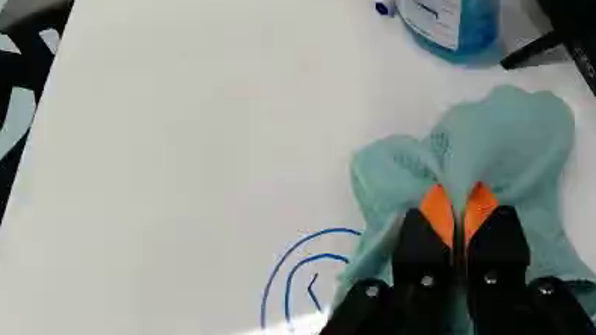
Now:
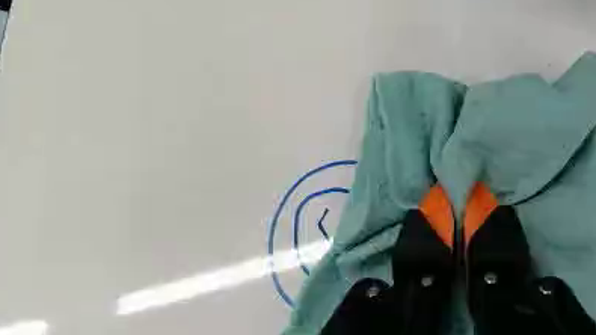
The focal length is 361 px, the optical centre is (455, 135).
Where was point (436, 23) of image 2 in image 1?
[419, 104]
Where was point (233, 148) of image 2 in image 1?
[235, 218]
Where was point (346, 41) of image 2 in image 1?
[340, 121]
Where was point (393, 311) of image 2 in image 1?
on the gripper
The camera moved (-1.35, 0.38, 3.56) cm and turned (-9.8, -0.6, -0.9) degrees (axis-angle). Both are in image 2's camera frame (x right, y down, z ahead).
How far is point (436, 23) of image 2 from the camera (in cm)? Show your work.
Match in image 1: (419, 104)
Lens distortion: small
Corrected for the turn = (419, 104) rotated by (9.8, 0.6, 0.9) degrees = (423, 40)
Parallax in y = 40 − 23 = 17 px
Pixels from centre = 40 − 135 = -95 px
Depth = (focal length × move down − pixels from centre × move ahead) / parallax = (361 × 0.38 − (-95) × 3.56) / 17 = (137.18 − (-338.2)) / 17 = 475.38 / 17 = 28.0 cm
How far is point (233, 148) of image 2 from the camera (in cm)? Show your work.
Match in image 1: (235, 218)
Lens distortion: small
Corrected for the turn = (235, 218) rotated by (9.8, 0.6, 0.9) degrees = (244, 151)
Parallax in x = 244 − 233 = 11 px
Pixels from centre = 244 − 455 = -211 px
Depth = (focal length × move right − pixels from centre × move ahead) / parallax = (361 × (-1.35) − (-211) × 3.56) / 11 = (-487.35 − (-751.16)) / 11 = 263.81 / 11 = 24.0 cm
